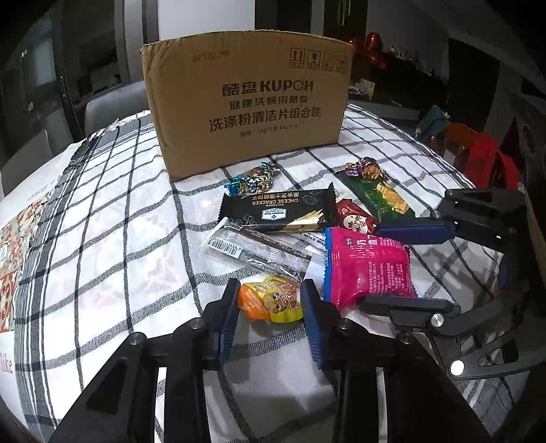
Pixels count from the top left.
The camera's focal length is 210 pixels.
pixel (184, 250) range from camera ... 15cm
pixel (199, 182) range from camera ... 21cm
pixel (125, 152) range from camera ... 28cm
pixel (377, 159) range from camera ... 25cm
